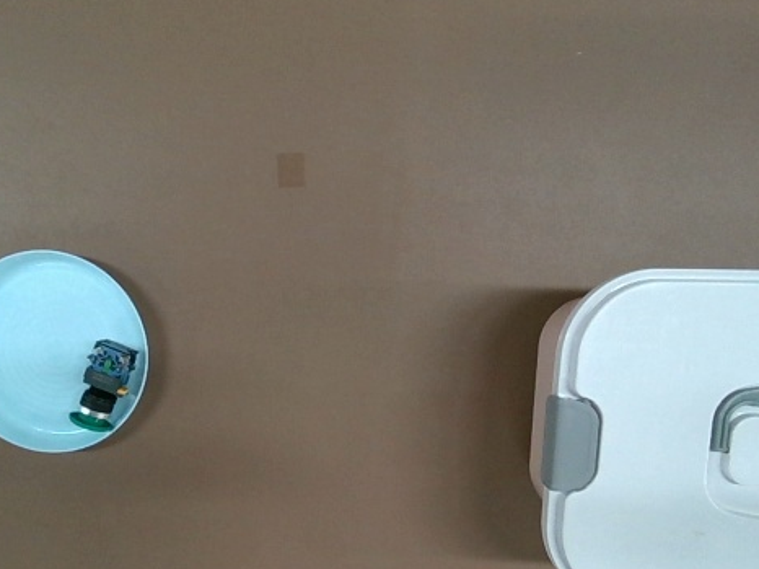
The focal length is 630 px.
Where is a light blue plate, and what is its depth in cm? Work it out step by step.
Position in the image: (30, 320)
Edge pixels: (48, 251), (48, 452)
Size in the image = 452 − 251 = 201 px
Actual size ≈ 18.4 cm
Depth = focal length × actual size / size in the image = 630 × 18.4 / 201 = 57.7 cm
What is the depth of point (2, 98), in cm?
55.8
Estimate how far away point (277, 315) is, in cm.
57.7
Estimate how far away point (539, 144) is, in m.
0.549
